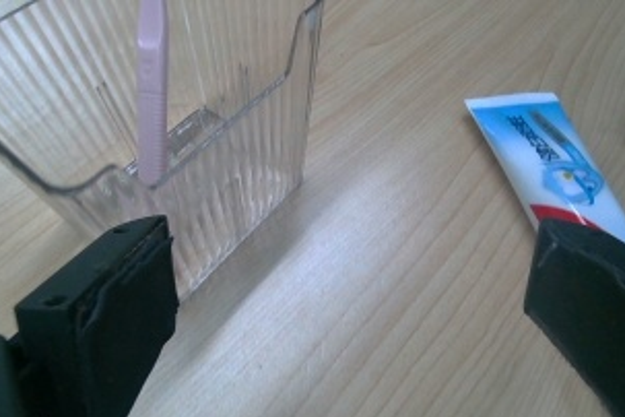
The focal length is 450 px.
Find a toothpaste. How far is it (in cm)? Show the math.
Location: (553, 172)
Edges: (520, 199), (589, 157)
Size in pixels = √((589 − 520)² + (199 − 157)²) = 81 px
True size ≈ 4.3 cm
Depth = focal length × true size / size in pixels = 450 × 4.3 / 81 = 23.9 cm
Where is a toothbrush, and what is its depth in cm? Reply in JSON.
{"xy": [151, 42], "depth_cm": 17.2}
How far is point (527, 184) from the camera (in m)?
0.226
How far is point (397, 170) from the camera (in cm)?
25.0
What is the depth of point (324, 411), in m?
0.192
